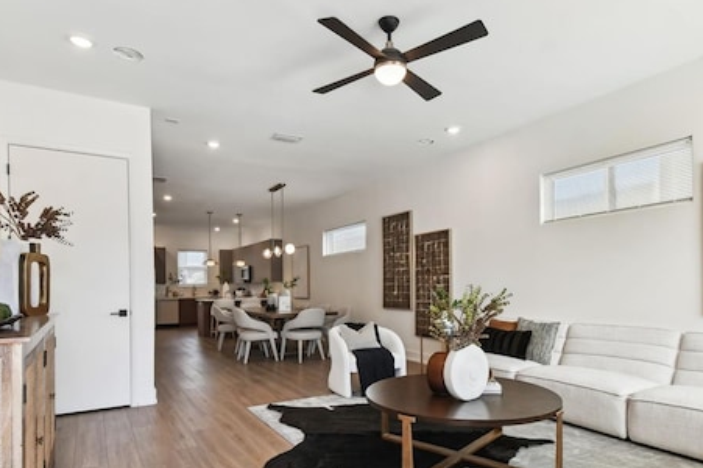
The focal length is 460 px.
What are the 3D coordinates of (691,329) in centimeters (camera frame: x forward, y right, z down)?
(356, 275, 78)

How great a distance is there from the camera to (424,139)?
564 cm

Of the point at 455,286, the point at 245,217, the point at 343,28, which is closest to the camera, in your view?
the point at 343,28

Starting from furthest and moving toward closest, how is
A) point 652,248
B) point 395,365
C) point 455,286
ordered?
1. point 455,286
2. point 395,365
3. point 652,248

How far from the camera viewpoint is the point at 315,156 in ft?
21.1

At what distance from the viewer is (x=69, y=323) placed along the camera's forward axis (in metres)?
4.22

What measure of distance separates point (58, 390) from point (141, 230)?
1.61m

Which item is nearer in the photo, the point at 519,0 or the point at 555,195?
the point at 519,0

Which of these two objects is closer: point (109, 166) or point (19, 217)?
point (19, 217)

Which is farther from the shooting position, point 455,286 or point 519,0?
point 455,286

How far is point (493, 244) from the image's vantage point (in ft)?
18.0

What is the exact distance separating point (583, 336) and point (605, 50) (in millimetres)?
2456

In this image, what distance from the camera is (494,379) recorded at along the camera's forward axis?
3.15m

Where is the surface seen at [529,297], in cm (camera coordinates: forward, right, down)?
(499, 198, 71)

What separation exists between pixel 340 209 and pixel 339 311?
2.05 metres

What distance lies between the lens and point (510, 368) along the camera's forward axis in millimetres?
4140

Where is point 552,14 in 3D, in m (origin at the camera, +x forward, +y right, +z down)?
(3.04, 1.32, -1.42)

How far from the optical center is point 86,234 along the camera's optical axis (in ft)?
14.4

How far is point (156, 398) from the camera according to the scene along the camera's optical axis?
4712 mm

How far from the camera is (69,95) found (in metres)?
4.38

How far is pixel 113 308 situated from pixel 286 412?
1923mm

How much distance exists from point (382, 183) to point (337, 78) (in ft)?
12.2

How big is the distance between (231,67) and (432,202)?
11.7ft
